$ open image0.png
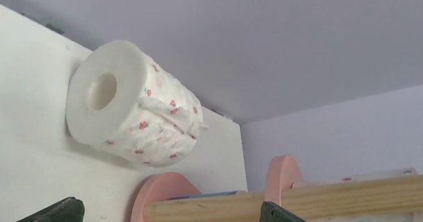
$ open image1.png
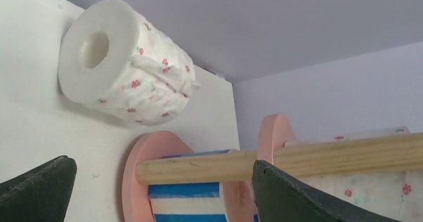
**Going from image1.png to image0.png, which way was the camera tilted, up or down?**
Up

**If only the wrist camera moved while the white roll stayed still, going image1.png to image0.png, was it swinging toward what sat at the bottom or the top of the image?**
The top

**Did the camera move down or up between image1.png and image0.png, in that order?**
Up

